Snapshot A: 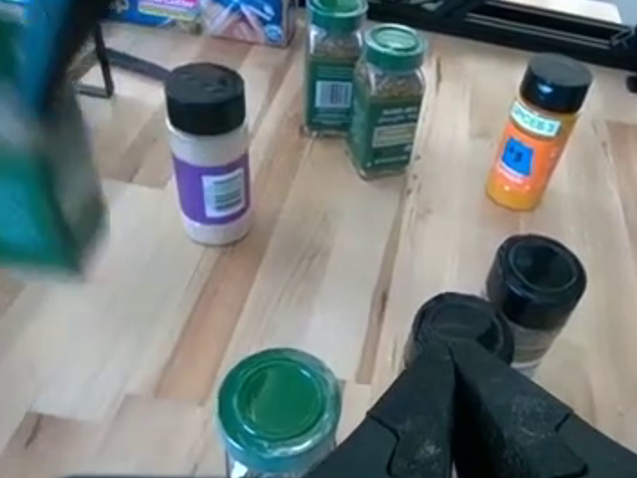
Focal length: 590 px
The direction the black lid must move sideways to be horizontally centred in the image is right.
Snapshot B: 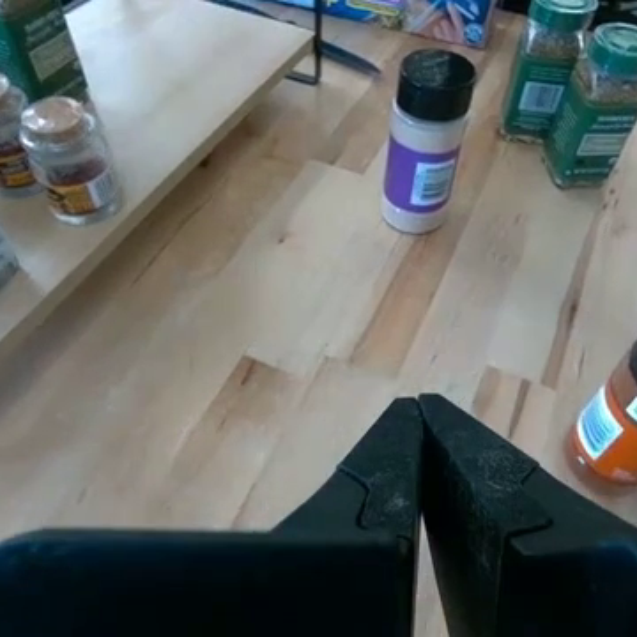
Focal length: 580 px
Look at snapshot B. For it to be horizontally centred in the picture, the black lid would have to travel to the left.
